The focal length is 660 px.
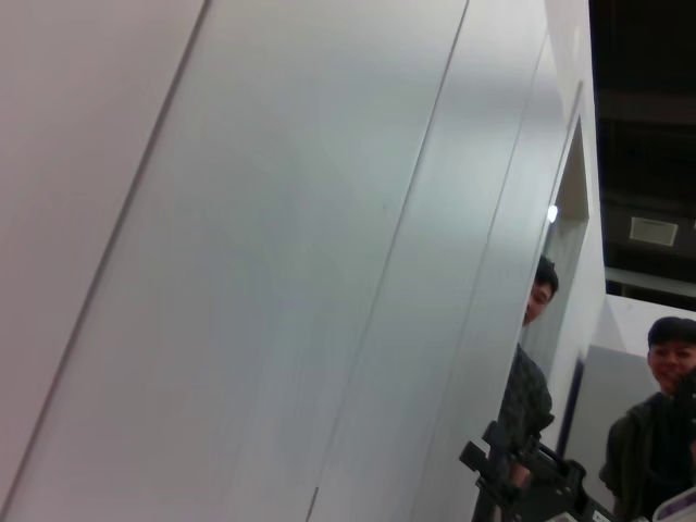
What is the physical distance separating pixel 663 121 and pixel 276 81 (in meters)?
3.163

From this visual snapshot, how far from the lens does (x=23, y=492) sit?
1.219 feet

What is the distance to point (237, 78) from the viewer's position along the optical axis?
45.5cm

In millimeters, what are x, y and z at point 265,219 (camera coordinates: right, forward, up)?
(-59, 520, 35)

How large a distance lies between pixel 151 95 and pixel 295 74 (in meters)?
0.146

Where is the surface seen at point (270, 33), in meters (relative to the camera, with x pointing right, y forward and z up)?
(-0.050, 0.475, 0.165)

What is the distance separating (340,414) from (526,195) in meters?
0.696

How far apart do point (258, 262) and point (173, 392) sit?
0.393 ft

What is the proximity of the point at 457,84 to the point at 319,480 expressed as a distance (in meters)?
0.493

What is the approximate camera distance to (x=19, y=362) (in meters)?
0.358

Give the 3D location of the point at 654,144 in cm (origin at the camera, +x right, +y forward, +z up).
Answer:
(156.5, 334.4, 60.0)

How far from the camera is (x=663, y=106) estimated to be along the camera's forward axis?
3.094 m

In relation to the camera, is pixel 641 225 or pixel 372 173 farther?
pixel 641 225

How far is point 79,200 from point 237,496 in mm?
323

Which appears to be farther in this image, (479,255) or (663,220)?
(663,220)

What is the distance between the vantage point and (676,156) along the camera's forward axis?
11.035 feet

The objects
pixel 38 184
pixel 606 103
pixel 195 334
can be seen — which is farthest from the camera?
pixel 606 103

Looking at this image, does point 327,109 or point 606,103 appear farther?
point 606,103

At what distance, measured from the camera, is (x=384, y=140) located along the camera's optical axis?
668mm

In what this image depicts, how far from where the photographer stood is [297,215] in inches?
21.95

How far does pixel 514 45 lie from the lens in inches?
38.84

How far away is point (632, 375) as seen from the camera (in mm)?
2571

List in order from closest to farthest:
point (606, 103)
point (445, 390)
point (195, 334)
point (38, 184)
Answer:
point (38, 184), point (195, 334), point (445, 390), point (606, 103)
